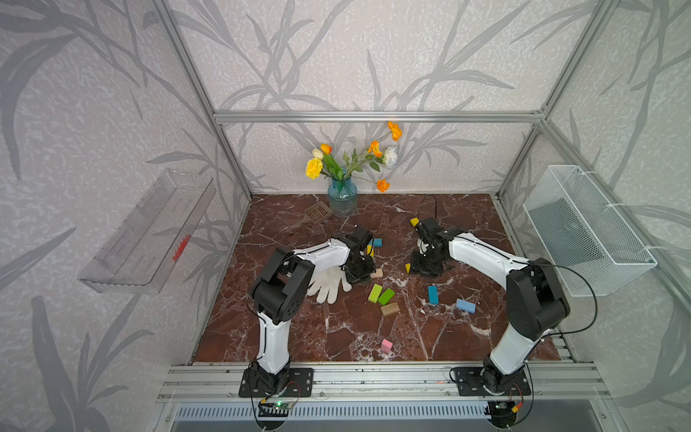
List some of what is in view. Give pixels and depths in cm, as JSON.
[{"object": "dark wood block", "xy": [392, 308], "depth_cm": 88.2}, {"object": "pink block", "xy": [386, 345], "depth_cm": 76.8}, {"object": "blue glass vase", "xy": [343, 204], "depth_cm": 106.5}, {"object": "lime green block", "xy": [376, 289], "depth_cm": 92.5}, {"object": "dark green block", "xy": [385, 297], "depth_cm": 90.7}]
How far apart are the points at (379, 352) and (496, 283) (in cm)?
43.9
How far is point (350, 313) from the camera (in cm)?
88.3
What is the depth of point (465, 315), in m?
0.88
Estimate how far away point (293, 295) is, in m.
0.51
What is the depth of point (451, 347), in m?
0.82
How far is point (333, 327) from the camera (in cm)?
85.4
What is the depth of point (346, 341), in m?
0.83
